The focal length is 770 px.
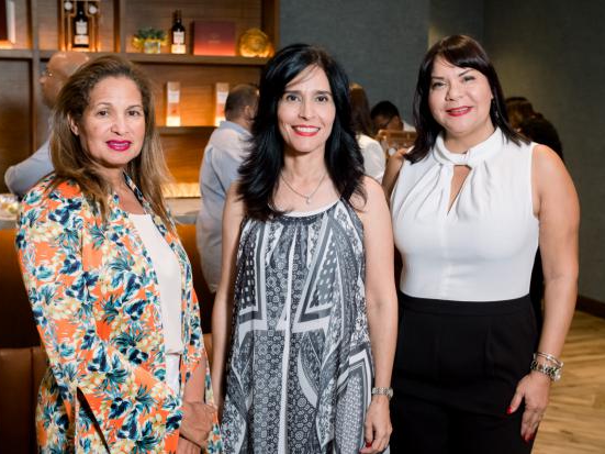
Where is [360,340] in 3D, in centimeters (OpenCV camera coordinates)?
(15, 29, 197)

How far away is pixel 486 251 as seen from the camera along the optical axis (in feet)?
6.55

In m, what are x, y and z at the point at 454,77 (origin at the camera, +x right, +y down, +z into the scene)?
(0.40, -0.40, 2.03)

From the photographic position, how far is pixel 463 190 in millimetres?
2046

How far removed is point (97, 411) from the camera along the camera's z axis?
5.41ft

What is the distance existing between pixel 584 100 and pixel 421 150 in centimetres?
515

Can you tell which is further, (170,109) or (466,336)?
(170,109)

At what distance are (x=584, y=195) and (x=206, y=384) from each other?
18.4ft

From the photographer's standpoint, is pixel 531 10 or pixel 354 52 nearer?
pixel 354 52

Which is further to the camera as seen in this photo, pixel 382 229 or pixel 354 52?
pixel 354 52

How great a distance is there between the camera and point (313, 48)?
77.6 inches

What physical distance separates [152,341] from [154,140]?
55 centimetres

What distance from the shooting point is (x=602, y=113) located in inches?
258

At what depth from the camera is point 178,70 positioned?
5.73 metres

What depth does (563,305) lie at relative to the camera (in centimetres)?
203

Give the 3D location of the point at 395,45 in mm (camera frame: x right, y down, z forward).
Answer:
(730, -1417, 5984)

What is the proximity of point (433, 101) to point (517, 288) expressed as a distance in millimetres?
551

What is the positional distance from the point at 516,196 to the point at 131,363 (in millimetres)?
1058

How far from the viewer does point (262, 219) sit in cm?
199

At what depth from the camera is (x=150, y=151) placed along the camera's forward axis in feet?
6.61

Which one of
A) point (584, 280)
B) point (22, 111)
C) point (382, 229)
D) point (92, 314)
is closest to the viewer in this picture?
point (92, 314)

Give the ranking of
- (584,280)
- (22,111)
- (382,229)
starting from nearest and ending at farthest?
(382,229) → (22,111) → (584,280)

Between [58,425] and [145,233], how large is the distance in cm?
48
